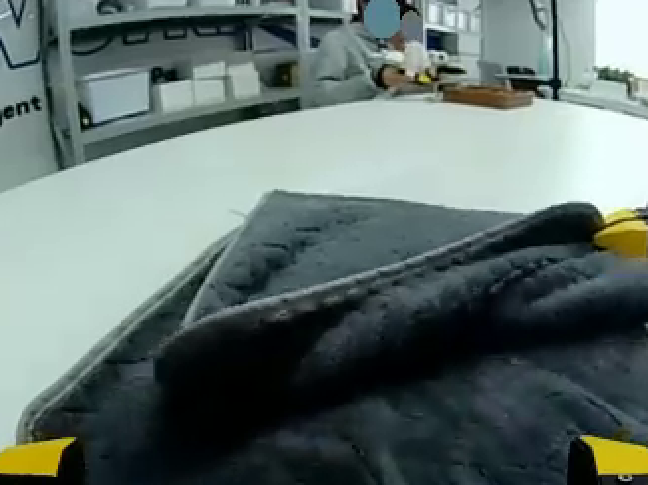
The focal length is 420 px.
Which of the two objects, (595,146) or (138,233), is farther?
(595,146)

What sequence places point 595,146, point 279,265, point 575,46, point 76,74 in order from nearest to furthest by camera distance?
point 279,265 → point 595,146 → point 76,74 → point 575,46

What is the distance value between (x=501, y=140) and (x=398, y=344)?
29.01 inches

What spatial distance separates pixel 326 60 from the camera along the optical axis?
1715 millimetres

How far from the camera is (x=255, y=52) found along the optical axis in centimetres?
296.0

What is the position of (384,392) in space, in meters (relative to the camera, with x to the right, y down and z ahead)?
(0.029, 0.071, 0.191)

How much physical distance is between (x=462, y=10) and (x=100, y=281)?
497.4 cm

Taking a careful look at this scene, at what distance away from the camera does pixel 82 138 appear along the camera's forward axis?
1.77 meters

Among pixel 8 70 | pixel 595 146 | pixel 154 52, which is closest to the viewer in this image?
pixel 595 146

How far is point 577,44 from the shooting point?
503.1 centimetres

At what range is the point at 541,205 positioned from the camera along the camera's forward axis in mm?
444

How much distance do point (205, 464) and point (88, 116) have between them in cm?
227.1

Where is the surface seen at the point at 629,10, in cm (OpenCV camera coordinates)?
(448.5, -347.7, 428.7)

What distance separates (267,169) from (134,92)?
1869mm

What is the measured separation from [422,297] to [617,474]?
15.1 centimetres

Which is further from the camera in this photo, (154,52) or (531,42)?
(531,42)

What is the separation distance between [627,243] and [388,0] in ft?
5.77

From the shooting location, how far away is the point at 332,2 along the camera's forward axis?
110.16 inches

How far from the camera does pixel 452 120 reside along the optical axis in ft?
3.42

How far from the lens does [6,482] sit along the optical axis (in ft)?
0.20

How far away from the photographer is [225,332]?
17.9 centimetres

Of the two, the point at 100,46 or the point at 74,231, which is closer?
the point at 74,231

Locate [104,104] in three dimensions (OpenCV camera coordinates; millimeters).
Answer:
(-1155, -742, 1932)
